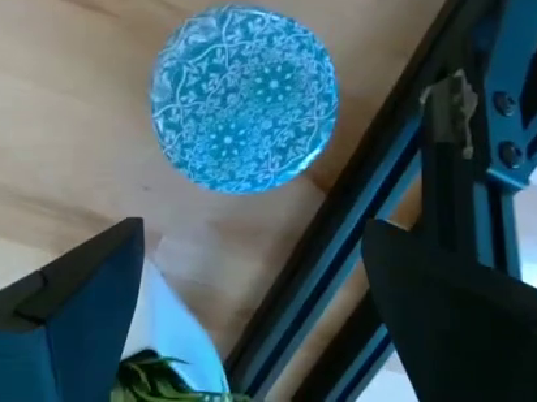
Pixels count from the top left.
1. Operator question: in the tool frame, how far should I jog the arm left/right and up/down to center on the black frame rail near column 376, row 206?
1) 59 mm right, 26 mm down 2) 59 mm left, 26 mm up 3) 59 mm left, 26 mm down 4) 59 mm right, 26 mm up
1
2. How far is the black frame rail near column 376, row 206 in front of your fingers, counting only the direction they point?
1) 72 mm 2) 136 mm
1
